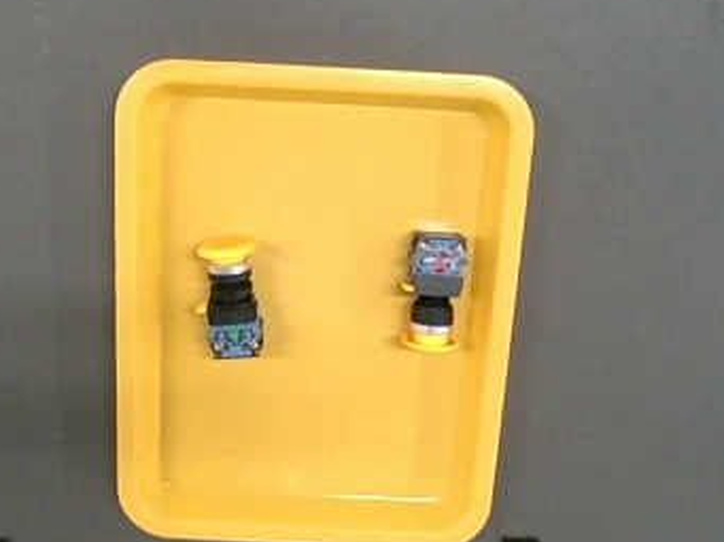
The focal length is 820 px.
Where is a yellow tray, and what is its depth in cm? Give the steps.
Location: (347, 438)
Edges: (117, 296), (513, 315)
Apparent size = √((513 - 117)² + (315 - 296)²) = 396 px
Actual size ≈ 26.4 cm
Depth = focal length · actual size / apparent size = 820 · 26.4 / 396 = 54.7 cm
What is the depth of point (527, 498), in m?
0.61
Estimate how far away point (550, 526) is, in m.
0.61
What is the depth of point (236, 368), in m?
0.59
